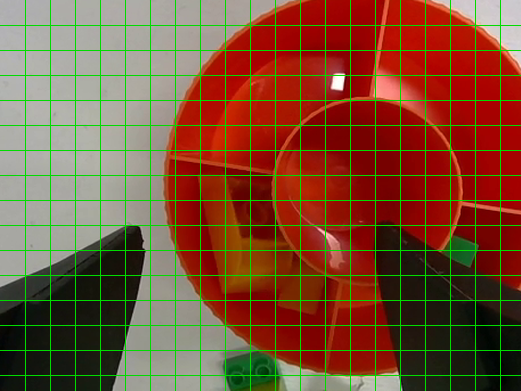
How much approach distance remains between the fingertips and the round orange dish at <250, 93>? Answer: 110 mm
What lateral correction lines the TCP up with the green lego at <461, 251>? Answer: 85 mm right
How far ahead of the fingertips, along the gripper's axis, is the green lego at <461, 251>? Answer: 16 mm
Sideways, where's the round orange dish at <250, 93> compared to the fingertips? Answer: 7 mm left
